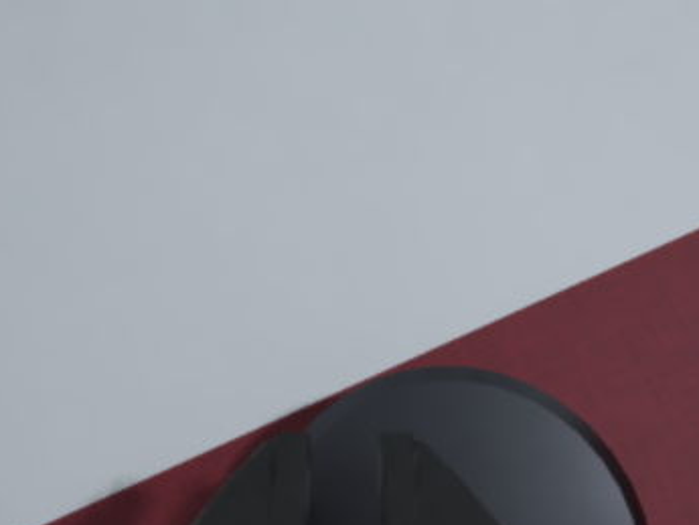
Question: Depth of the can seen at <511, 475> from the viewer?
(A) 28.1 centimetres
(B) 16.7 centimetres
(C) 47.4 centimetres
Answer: B

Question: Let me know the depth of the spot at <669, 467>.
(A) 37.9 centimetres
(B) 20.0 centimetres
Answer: B

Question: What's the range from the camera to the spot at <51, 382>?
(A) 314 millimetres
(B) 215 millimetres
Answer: B

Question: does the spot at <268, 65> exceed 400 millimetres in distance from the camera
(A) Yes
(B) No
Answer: B

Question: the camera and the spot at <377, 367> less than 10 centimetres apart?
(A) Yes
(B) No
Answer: B

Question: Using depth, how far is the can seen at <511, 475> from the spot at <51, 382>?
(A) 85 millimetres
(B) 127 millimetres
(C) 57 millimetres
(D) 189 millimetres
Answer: B

